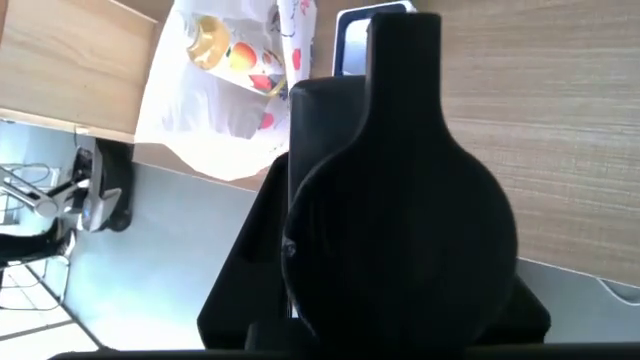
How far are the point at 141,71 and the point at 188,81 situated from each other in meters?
0.390

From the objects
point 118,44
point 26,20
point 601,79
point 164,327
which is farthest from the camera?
point 164,327

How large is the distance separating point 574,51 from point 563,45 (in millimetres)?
12

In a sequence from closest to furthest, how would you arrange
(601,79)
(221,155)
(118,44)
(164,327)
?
1. (601,79)
2. (221,155)
3. (118,44)
4. (164,327)

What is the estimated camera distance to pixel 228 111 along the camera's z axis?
56.0 cm

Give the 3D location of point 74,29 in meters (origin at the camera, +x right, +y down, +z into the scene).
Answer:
(-0.493, -0.297, 0.649)

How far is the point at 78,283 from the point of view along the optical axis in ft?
7.854

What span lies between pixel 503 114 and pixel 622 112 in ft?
0.304

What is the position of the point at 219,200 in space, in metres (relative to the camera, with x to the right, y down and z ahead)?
(-0.515, 0.116, 1.667)

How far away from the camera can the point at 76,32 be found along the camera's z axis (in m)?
0.652

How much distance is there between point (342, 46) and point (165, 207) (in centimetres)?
182.1

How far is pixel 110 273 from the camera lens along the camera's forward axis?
2.153 metres

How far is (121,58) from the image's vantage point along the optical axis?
726 millimetres

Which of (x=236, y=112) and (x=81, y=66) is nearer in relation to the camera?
(x=236, y=112)

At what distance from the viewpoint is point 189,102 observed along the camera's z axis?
487mm

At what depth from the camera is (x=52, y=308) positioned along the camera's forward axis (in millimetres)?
2464

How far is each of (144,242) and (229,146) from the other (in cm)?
185.3

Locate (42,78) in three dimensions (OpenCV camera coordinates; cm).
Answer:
(-54.3, -19.4, 63.2)

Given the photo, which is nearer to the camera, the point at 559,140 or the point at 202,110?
the point at 559,140

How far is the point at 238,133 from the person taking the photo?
1.774 ft

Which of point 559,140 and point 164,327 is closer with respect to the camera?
point 559,140

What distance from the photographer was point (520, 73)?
337 mm

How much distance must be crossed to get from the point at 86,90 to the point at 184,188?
1.212 metres
